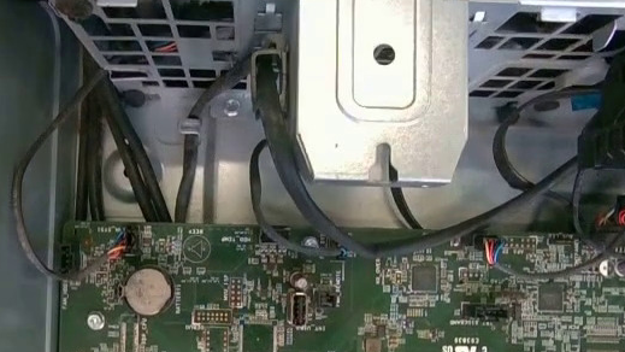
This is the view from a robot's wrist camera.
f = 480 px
Is it true or false that the grey metal drive cage lies on the side of the coin cell battery located at x=148, y=288 opposite the right?
a: false
b: true
a
If the camera focused exactly on the coin cell battery located at x=148, y=288, would the grey metal drive cage be blurred because it lies behind the focus or in front of the focus?
a: behind the focus
b: in front of the focus
b
If a divider were set up midway between the coin cell battery located at x=148, y=288 and the grey metal drive cage, which compartment would the coin cell battery located at x=148, y=288 end up in, from the camera's view: left or right?
a: right
b: left
b
Is the sign of range_to(the grey metal drive cage) minus range_to(the coin cell battery located at x=148, y=288) positive or negative?
a: positive
b: negative
b
